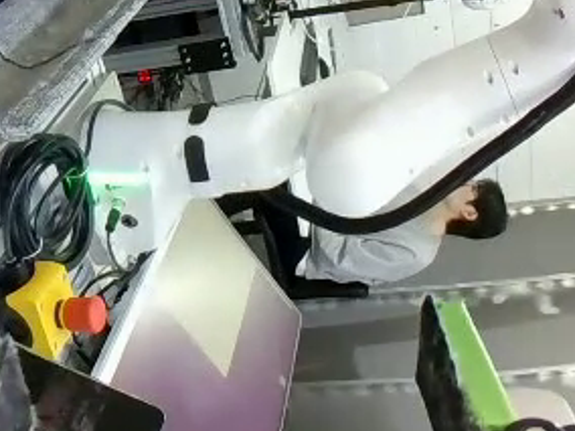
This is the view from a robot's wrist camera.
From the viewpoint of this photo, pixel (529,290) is 138.2 in away.
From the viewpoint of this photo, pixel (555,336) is 126.8 in away.
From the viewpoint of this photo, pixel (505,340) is 128.1 in away.
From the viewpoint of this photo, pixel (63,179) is 31.5 in away.
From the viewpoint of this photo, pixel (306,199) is 34.4 in away.
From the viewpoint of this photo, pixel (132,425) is 23.4 in away.
